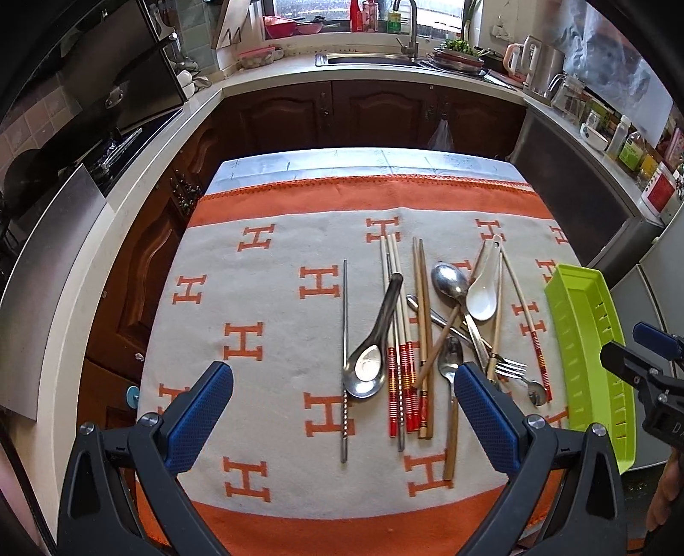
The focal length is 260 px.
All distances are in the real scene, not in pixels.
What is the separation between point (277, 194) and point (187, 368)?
0.29 metres

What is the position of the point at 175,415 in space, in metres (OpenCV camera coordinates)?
(-0.056, 0.042, 0.069)

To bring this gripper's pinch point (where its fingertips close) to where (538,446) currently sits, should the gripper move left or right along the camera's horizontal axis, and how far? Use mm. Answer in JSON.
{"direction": "right", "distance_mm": 58}

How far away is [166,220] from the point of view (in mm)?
431

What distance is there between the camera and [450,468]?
0.623 ft

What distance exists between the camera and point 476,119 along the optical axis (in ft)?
2.38

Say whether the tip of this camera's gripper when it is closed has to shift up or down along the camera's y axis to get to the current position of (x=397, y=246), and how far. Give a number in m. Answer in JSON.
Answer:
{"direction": "up", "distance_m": 0.091}

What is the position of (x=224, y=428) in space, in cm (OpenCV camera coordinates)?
(-11.6, 13.7, 21.9)

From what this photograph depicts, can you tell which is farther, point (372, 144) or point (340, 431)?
point (372, 144)

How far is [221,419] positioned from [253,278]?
0.17 m

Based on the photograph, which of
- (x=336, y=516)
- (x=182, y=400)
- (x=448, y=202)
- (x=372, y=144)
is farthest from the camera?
(x=372, y=144)

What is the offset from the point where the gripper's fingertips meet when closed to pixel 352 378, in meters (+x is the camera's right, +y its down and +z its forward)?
(0.011, 0.048, 0.109)

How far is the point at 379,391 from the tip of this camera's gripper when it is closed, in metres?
0.13

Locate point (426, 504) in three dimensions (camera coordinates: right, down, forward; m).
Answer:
(0.079, 0.199, 0.175)

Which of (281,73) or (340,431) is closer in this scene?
(340,431)

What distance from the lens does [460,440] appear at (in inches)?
8.17

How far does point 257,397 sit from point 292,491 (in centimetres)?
10.0

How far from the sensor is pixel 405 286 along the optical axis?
300mm

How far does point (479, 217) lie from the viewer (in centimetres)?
36.5

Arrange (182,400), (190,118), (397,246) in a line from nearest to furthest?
(182,400), (397,246), (190,118)

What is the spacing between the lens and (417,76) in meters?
0.60

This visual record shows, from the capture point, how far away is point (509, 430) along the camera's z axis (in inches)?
2.44

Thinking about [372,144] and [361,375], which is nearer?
[361,375]

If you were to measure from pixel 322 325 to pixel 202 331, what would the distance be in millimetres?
143

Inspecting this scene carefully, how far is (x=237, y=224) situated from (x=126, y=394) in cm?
31.5

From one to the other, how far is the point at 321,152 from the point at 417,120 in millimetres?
520

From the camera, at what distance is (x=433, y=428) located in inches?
8.53
